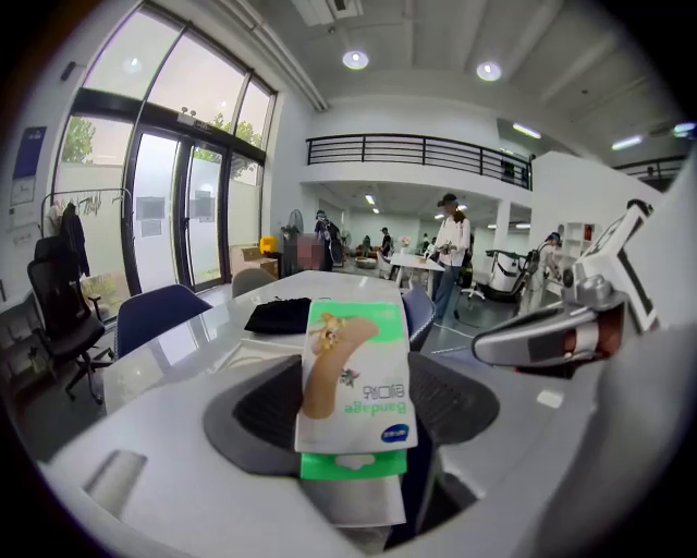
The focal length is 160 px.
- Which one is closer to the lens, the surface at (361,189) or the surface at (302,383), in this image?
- the surface at (302,383)
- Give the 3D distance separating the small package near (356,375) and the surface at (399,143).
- 4.58 m
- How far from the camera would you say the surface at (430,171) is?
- 3.11 m
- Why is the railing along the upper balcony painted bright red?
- The balcony railing isn't bright red; it is black.
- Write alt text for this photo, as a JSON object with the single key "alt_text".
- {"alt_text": "Fisheye view of a bandage package held by a dark gripper above a white table, in a bright room with tall windows, a balcony and several people in the background."}
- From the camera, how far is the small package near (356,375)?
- 0.09 m
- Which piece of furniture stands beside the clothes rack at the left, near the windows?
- A black office chair
